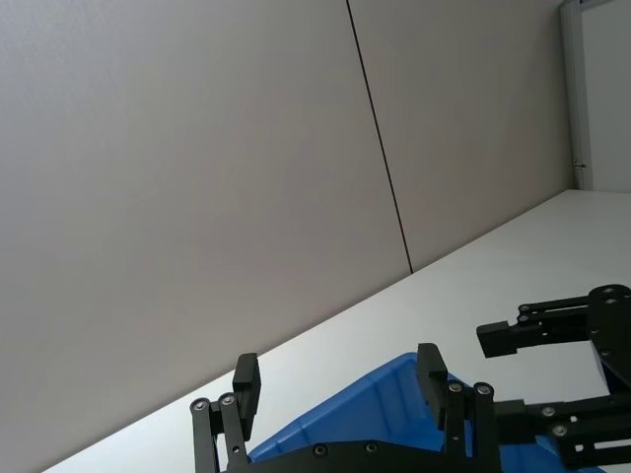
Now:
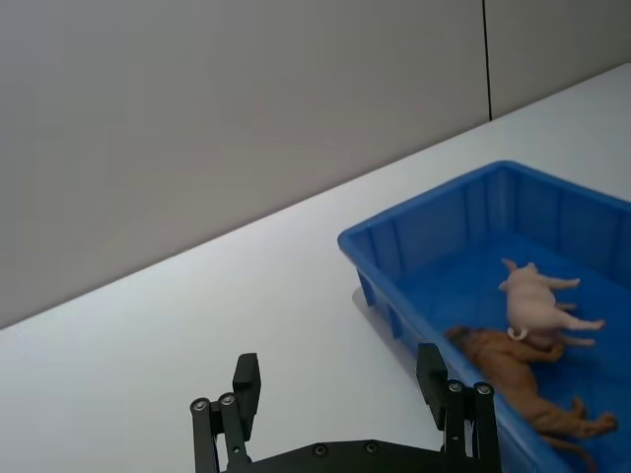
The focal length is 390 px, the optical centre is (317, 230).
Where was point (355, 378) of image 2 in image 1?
out of view
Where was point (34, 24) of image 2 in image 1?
out of view
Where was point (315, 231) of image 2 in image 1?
hidden
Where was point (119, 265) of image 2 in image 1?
out of view
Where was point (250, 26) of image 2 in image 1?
[169, 215]
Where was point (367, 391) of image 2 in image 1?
out of view
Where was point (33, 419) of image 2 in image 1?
out of view
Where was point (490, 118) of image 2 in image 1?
[411, 271]
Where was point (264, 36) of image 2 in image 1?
[183, 223]
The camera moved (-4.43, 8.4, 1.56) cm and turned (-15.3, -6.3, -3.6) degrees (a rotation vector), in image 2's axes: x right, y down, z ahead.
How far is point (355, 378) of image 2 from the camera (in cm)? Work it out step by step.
Match in image 1: out of view, so can't triangulate
Depth by eye ~ 29.2 cm
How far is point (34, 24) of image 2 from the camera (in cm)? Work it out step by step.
Match in image 1: out of view, so can't triangulate
Depth by eye ~ 37.4 cm
